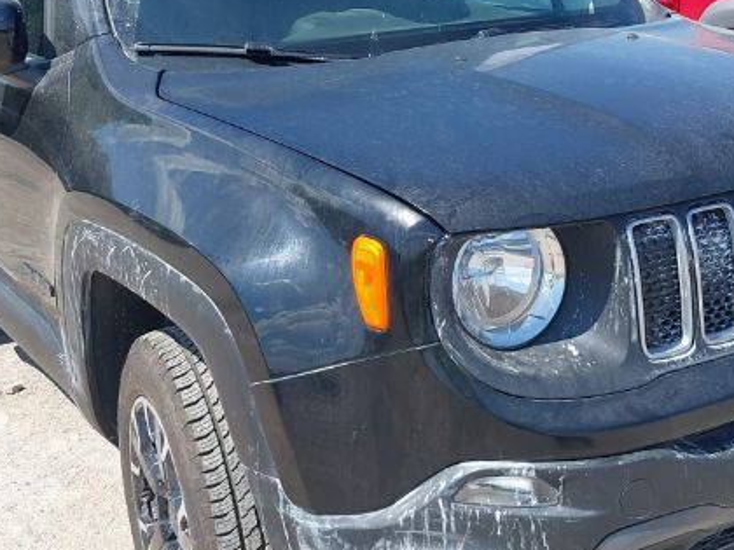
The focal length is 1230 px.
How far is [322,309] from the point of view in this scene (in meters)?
2.15

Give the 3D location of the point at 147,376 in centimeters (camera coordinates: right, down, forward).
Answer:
(-47, 22, 264)

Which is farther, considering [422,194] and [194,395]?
[194,395]

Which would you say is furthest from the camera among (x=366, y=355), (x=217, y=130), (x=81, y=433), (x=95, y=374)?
(x=81, y=433)

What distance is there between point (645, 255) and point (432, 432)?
0.51m

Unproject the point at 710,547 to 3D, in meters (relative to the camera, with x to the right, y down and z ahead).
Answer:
(0.66, 0.52, 2.40)

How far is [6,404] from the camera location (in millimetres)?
4547

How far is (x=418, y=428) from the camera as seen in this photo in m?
2.09

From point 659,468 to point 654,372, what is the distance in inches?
6.7

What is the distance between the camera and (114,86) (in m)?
2.87

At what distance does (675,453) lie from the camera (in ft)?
7.09

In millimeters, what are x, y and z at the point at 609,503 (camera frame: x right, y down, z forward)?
(411, 387, 2112)

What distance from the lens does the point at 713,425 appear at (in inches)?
86.6

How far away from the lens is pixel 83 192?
9.50ft

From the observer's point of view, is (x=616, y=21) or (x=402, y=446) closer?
(x=402, y=446)

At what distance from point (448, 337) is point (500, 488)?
0.88ft

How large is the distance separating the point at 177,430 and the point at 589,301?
893 mm

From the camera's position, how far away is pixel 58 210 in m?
3.07

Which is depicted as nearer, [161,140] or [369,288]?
[369,288]

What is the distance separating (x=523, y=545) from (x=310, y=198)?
2.32ft

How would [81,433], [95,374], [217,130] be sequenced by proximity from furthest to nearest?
[81,433] → [95,374] → [217,130]

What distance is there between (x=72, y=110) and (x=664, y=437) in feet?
5.48

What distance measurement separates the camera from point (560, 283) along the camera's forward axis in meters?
2.20
